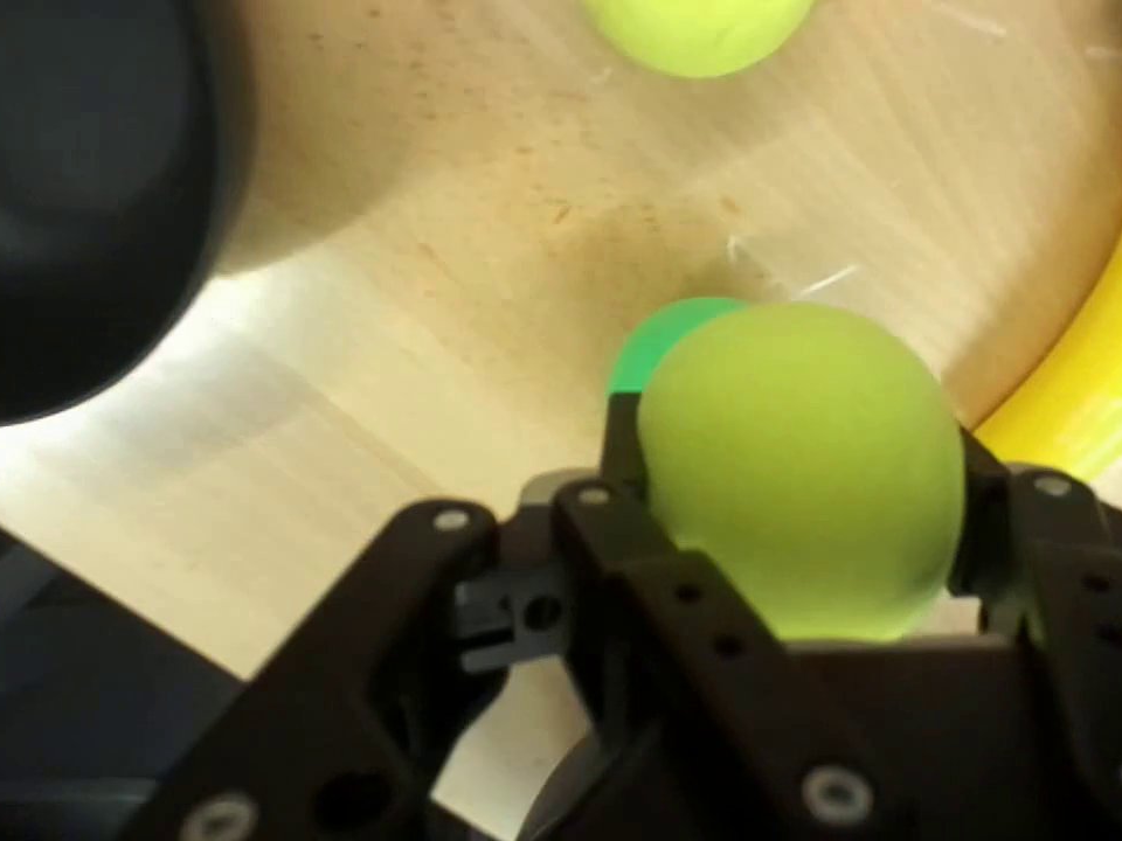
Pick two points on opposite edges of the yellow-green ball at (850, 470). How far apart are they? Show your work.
True size: about 5.2 cm
Endpoints: (645, 467), (964, 472)
Apparent size = sqrt((964 - 645)^2 + (472 - 467)^2) = 319 px
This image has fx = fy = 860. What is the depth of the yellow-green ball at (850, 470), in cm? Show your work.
Distance = focal length * true size / apparent size = 860 * 5.2 / 319 = 14.0 cm
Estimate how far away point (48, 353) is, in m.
0.254
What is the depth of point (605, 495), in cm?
12.4
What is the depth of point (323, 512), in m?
0.305
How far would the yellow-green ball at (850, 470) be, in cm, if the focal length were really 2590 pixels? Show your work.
Distance = focal length * true size / apparent size = 2590 * 5.2 / 319 = 42.2 cm
